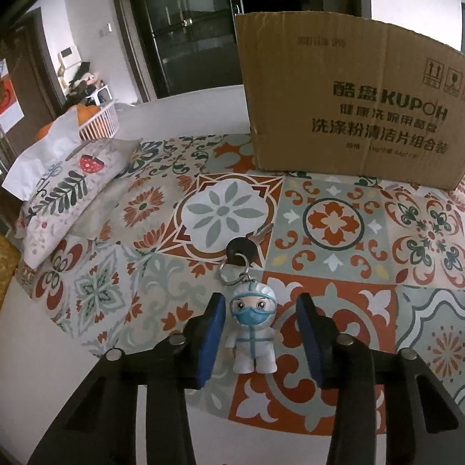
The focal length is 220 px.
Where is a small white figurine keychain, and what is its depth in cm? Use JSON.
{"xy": [254, 331], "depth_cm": 10.7}
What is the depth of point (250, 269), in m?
0.151
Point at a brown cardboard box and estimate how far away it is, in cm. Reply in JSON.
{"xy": [363, 97], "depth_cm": 12.5}
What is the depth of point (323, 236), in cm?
15.9
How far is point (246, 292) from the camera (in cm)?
11.3
